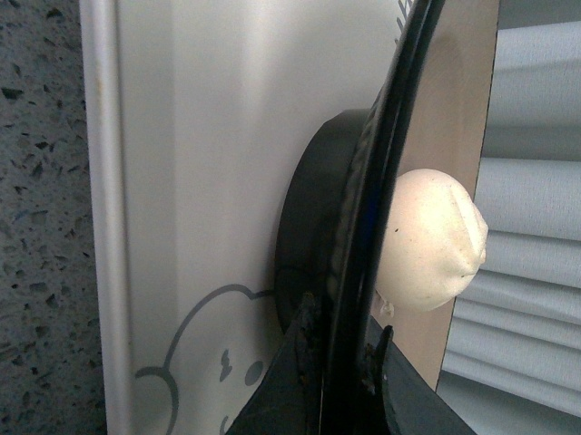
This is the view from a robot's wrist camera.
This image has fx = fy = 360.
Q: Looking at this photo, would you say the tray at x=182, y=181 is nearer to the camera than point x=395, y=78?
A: no
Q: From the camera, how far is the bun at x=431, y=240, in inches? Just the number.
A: 5.2
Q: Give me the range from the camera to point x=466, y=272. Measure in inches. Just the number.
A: 5.3
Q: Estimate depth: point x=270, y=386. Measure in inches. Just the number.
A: 2.6
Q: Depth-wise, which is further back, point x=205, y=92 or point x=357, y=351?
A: point x=205, y=92
